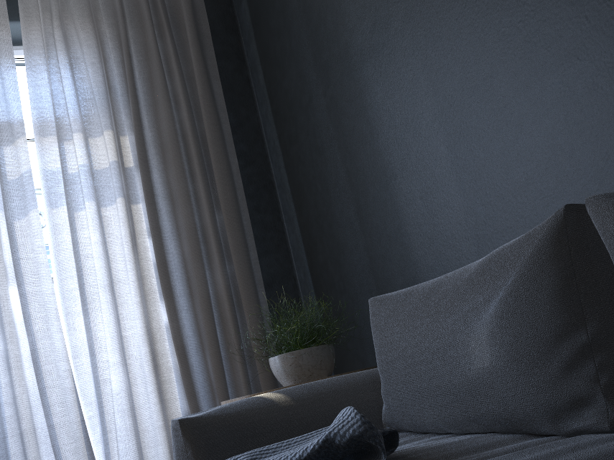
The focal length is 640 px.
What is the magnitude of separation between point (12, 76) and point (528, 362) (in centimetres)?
278

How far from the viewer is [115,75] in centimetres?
317

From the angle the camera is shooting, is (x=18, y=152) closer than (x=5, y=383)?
No

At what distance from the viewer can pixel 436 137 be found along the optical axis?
6.45 feet

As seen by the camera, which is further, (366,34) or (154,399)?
(154,399)

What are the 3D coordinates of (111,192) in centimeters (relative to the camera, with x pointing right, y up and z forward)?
(-91, 17, 295)

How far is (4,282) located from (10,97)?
2.97 ft

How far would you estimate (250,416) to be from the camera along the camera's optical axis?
1714 mm

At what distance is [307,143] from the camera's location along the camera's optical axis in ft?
9.71

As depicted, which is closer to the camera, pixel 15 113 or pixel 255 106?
pixel 15 113

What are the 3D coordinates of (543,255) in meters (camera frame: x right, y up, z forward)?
(0.41, -0.04, 1.12)

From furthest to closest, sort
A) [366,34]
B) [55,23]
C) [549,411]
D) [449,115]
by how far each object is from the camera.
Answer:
[55,23]
[366,34]
[449,115]
[549,411]

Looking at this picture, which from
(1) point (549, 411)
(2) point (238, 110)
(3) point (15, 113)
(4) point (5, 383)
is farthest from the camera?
(2) point (238, 110)

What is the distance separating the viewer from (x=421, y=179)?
6.82 ft

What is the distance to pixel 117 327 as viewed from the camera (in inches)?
110

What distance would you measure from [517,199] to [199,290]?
5.50 feet

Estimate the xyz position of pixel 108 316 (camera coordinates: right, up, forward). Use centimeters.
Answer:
(-89, -38, 282)

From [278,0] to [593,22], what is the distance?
196 centimetres

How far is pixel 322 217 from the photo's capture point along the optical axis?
114 inches

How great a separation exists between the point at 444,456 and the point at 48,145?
8.05 feet

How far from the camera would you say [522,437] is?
119cm

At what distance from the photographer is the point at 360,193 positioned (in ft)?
8.24

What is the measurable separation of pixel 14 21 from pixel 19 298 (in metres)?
1.53
